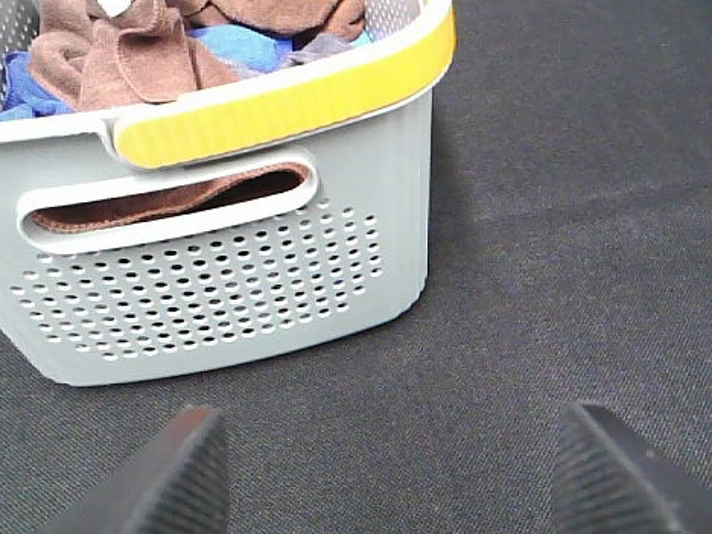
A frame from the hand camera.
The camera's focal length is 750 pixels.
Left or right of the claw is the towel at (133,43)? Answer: left
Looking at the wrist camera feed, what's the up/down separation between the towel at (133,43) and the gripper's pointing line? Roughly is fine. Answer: up: 36 mm
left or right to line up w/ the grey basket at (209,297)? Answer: left
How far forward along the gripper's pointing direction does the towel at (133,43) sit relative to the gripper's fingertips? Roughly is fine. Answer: 345 mm
